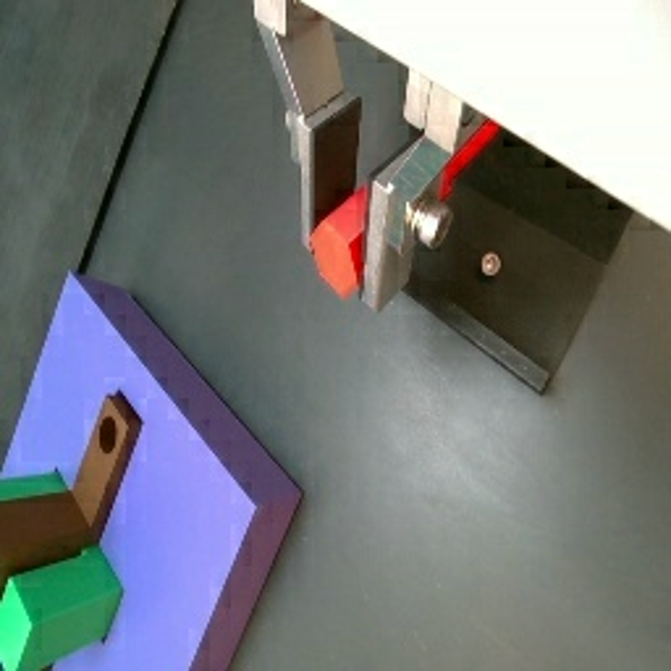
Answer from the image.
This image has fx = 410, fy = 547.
### please estimate depth for the spot at pixel (349, 82)
[meters] Round it. Return JSON.
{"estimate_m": 0.29}

### How far is the spot at pixel (111, 179) from me, looking through this camera, in meters? Round it. Return JSON.
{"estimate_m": 0.41}

### From where this photo was taken, how far away is the spot at pixel (43, 205), in meters? Round it. Return JSON.
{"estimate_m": 0.39}

### From the camera, how far is the spot at pixel (153, 155), in meters? Round it. Return JSON.
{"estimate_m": 0.38}

### The spot at pixel (40, 35) is it farther from camera than the spot at pixel (496, 520)? Return JSON.
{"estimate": true}

### Estimate depth: the spot at pixel (504, 646). [meters] Round it. Return JSON.
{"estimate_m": 0.21}

### The spot at pixel (111, 179) to the spot at pixel (496, 520), how far, in meters? Round it. Return JSON.
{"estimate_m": 0.41}

### What's the straight distance from the spot at pixel (43, 205) over to the spot at pixel (153, 155), in meters? Round it. Return JSON.
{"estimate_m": 0.11}

